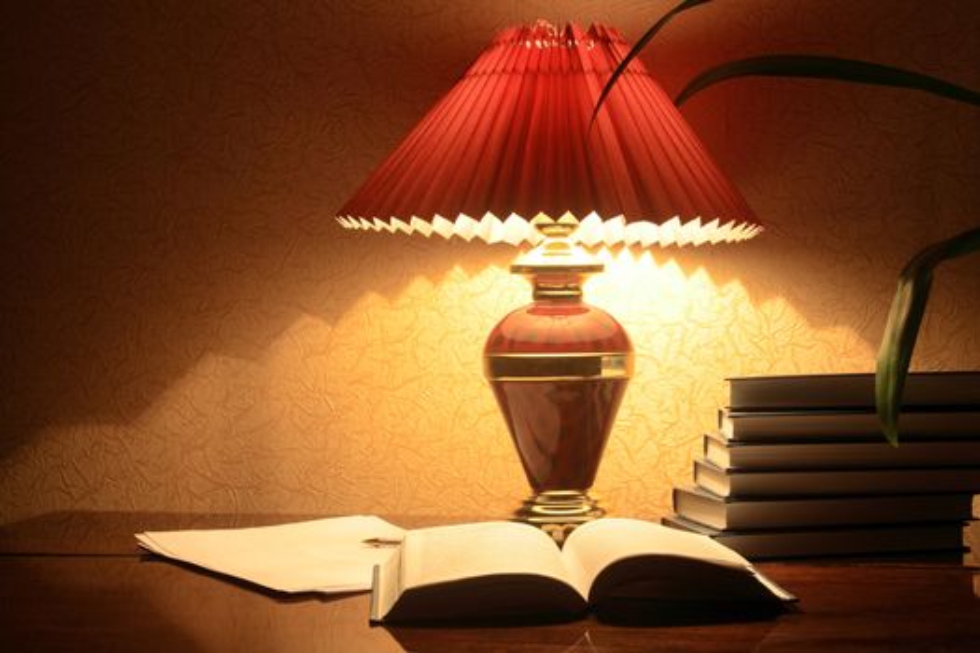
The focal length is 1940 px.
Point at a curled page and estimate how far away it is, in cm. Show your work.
Position in the image: (286, 553)
Edges: (140, 545), (391, 553)
Span in pixels = sqrt((391 - 140)^2 + (553 - 545)^2) = 251 px
Real span: about 21.0 cm
Depth = focal length * real span / span in pixels = 1940 * 21.0 / 251 = 162.3 cm
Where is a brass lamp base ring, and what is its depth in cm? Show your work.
Position in the image: (559, 512)
Edges: (514, 515), (603, 510)
Span in pixels = sqrt((603 - 514)^2 + (515 - 510)^2) = 89 px
Real span: about 7.9 cm
Depth = focal length * real span / span in pixels = 1940 * 7.9 / 89 = 172.2 cm
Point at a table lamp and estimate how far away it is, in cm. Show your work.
Position in the image: (564, 215)
Edges: (542, 21), (568, 528)
Span in pixels = sqrt((568 - 542)^2 + (528 - 21)^2) = 508 px
Real span: about 44.5 cm
Depth = focal length * real span / span in pixels = 1940 * 44.5 / 508 = 169.9 cm
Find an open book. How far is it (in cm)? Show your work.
Position in the image: (559, 571)
Edges: (376, 575), (790, 594)
Span in pixels = sqrt((790 - 376)^2 + (594 - 575)^2) = 414 px
Real span: about 30.3 cm
Depth = focal length * real span / span in pixels = 1940 * 30.3 / 414 = 142.0 cm
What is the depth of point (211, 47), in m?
1.97
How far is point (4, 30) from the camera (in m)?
1.99
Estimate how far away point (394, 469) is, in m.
1.97
